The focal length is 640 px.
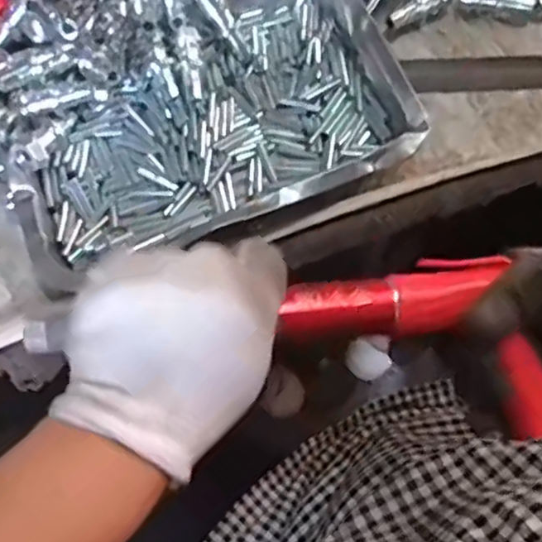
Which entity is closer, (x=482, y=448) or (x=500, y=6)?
(x=482, y=448)

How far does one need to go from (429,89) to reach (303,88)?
0.296 ft

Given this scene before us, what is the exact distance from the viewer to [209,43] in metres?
0.451

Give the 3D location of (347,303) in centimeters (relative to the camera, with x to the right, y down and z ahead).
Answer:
(3.9, 1.6, 31.9)

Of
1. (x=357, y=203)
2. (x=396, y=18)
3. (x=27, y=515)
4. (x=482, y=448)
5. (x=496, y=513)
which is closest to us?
(x=496, y=513)

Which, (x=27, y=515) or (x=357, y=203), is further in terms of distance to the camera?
(x=357, y=203)

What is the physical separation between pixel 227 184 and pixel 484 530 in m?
0.264

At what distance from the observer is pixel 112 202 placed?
41.9 cm

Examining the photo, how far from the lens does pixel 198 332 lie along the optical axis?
27.4 centimetres

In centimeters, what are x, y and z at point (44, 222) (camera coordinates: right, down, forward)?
(-14.0, -3.0, 40.1)

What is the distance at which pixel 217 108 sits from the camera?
0.443 metres

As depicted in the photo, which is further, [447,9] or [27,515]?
[447,9]

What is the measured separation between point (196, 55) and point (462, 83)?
188 mm

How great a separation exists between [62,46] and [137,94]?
54mm

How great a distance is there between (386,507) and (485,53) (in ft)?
1.086

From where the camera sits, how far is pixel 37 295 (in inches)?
16.01

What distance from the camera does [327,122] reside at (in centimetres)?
43.8

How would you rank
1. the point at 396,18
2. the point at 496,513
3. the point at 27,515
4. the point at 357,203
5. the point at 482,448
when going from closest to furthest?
the point at 496,513 → the point at 27,515 → the point at 482,448 → the point at 357,203 → the point at 396,18

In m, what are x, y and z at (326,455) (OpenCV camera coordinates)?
(0.047, 0.155, 0.529)

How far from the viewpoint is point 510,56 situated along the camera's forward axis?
1.522 feet

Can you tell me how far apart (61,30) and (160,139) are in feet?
0.287

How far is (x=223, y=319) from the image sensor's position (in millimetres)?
279

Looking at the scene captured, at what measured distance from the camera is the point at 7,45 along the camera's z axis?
16.33 inches
